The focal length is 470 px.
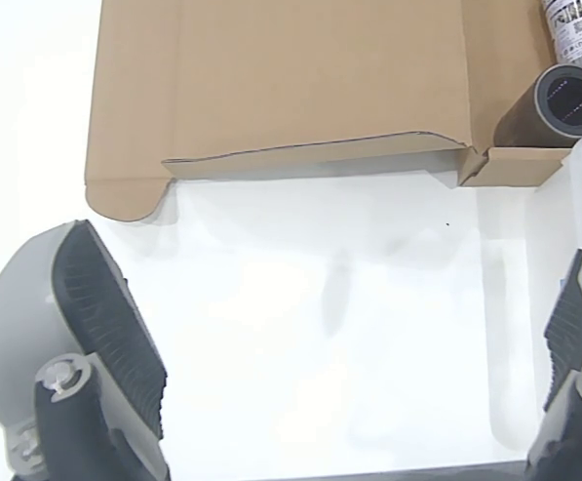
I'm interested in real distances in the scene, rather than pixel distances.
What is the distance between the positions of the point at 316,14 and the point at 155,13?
130 millimetres

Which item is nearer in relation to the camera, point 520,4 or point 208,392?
point 208,392

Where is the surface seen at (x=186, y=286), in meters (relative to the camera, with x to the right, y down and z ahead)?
(-0.073, 0.032, 0.339)

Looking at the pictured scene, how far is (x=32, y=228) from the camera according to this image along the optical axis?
352mm

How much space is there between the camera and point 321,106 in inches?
12.12

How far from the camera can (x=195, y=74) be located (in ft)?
1.13

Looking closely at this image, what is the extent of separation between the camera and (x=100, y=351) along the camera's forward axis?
99 mm

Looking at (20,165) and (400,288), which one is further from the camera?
(20,165)

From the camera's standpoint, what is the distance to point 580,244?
0.23m

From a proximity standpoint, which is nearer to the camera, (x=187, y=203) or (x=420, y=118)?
(x=420, y=118)

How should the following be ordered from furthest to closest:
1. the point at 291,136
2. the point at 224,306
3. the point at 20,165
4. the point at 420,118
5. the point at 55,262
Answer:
the point at 20,165, the point at 224,306, the point at 291,136, the point at 420,118, the point at 55,262

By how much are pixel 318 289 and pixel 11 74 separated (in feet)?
0.96

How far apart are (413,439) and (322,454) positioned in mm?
63

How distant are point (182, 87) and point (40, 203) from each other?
135mm

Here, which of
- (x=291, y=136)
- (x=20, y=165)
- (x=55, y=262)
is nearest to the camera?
(x=55, y=262)

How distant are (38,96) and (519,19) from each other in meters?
0.39

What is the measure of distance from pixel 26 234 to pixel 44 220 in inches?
0.63

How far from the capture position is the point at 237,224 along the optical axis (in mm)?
344

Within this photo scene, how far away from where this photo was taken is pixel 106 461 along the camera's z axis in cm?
7.7

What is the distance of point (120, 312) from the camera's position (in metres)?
0.11

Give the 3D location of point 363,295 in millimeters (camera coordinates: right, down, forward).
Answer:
(51, 39, 330)

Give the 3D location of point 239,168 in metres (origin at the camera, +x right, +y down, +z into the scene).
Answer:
(-0.034, -0.048, 0.314)

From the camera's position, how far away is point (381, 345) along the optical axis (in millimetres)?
324
